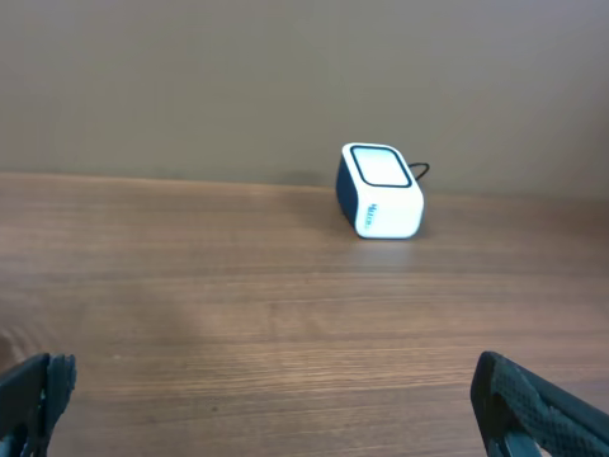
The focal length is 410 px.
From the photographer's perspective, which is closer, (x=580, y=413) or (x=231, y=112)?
(x=580, y=413)

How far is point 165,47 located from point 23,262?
32.6 cm

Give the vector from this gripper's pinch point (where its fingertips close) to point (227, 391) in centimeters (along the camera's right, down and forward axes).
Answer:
(-4.7, 8.6, 20.4)

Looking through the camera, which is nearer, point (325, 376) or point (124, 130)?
point (325, 376)

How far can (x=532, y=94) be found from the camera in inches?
27.08

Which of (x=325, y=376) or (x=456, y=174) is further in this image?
(x=456, y=174)

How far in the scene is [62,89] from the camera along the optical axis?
1.731ft

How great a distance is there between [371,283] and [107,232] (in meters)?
0.302

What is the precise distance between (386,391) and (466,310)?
15.8 cm

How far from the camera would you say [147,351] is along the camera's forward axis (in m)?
0.318

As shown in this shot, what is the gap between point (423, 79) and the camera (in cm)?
63.6

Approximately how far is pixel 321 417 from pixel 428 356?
123 mm

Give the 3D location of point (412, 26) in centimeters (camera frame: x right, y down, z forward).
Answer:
(15.1, -28.5, 59.3)

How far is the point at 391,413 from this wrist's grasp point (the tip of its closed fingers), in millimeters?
249

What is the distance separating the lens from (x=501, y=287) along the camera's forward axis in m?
0.491

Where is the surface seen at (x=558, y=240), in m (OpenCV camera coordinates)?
(0.369, 0.018, 0.631)

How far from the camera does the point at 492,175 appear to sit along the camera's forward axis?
75.0cm

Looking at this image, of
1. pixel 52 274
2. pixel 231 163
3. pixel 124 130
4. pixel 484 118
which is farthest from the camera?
pixel 484 118

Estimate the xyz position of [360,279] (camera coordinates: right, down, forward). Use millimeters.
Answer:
(60, 56, 455)

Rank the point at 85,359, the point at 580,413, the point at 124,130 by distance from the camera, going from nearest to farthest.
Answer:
the point at 580,413
the point at 85,359
the point at 124,130

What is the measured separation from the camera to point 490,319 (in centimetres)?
43.2

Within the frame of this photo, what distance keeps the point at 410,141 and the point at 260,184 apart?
0.832 ft

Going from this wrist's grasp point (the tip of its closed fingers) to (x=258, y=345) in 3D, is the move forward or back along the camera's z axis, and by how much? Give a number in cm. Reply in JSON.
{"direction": "forward", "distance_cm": 24.9}

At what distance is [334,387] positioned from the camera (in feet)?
1.048

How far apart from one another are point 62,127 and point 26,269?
0.263 m

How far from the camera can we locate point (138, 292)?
14.75 inches

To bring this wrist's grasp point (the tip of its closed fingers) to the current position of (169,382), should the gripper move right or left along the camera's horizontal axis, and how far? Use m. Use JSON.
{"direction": "left", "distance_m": 0.091}
